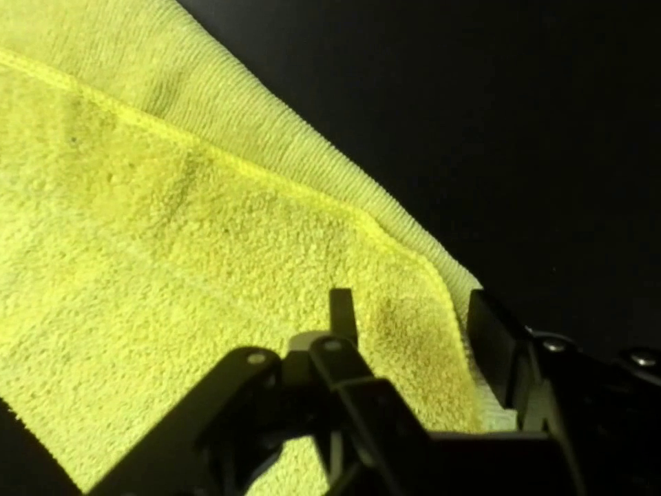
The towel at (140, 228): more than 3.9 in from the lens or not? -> Yes.
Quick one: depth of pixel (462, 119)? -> 7.4 in.
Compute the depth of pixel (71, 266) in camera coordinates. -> 8.3 in.
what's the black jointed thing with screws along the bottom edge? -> the gripper
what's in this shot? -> A yellow cloth, partly folded over, lies on a dark surface with a black robot gripper reaching in at the bottom.
